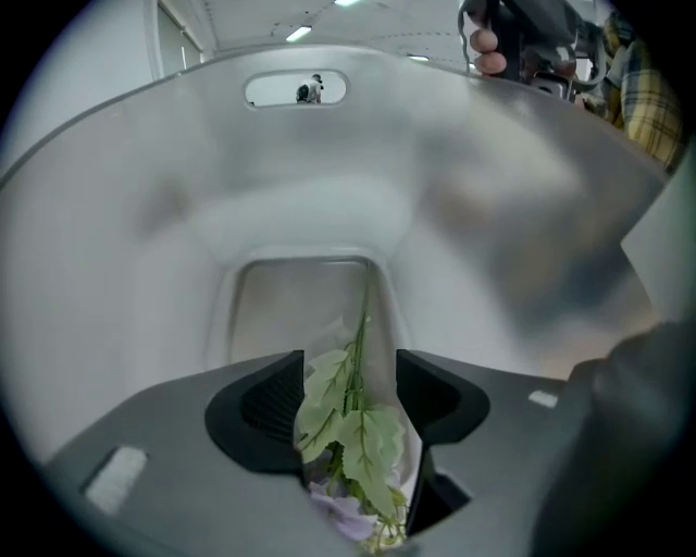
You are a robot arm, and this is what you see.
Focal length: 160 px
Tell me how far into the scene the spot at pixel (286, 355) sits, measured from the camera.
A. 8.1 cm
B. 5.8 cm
A
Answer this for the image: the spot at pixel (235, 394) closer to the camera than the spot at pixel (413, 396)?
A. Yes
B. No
A
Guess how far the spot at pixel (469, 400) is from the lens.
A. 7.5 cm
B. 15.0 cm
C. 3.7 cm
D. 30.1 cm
C
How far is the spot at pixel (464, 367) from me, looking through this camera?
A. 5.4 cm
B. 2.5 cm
A
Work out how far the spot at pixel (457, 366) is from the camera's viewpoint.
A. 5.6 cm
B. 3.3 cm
A
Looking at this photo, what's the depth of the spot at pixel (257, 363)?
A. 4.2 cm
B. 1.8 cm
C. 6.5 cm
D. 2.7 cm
C
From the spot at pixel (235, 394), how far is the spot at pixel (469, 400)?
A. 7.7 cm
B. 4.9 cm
A
